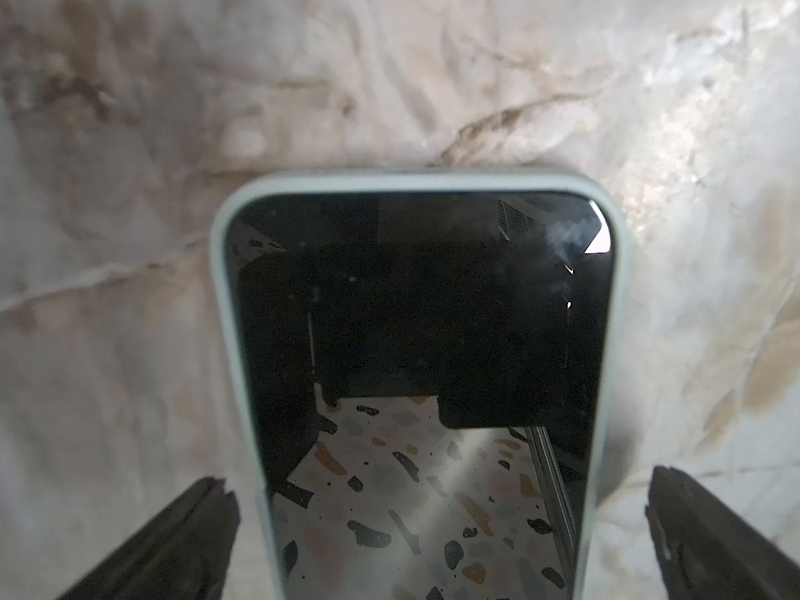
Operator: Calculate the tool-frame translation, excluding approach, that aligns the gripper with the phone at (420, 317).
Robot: left 0.4 centimetres, up 3.9 centimetres
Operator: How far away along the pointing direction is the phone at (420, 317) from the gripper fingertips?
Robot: 0.7 centimetres
